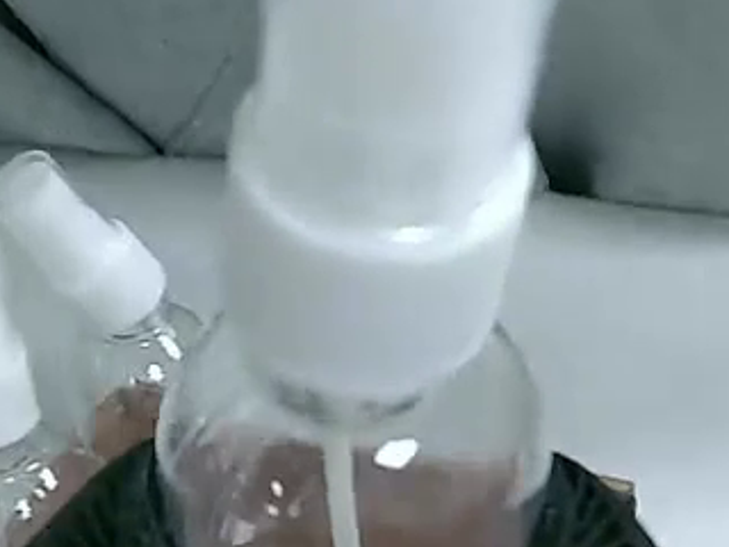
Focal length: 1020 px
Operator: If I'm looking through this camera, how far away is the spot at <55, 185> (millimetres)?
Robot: Approx. 219 mm
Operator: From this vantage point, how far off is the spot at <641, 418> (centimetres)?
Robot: Approx. 37.1 cm
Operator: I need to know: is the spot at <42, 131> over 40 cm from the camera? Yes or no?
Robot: Yes
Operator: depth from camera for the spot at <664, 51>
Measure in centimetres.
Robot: Approx. 39.0 cm
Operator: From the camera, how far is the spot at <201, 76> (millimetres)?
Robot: Approx. 423 mm
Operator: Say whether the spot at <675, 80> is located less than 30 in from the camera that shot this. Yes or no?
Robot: Yes
